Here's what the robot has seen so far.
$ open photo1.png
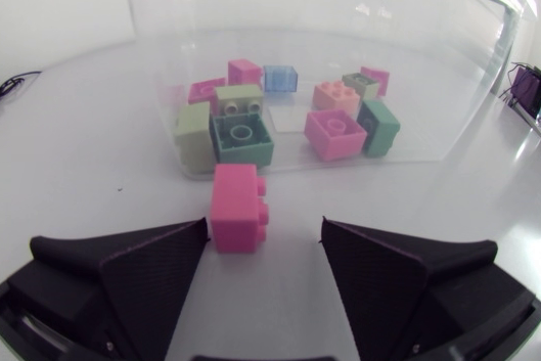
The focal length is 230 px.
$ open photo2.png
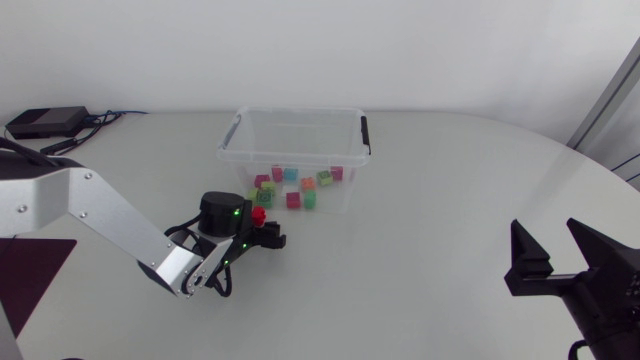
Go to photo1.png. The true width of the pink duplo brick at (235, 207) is 2.3 centimetres.
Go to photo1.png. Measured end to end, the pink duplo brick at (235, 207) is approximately 4.3 centimetres.
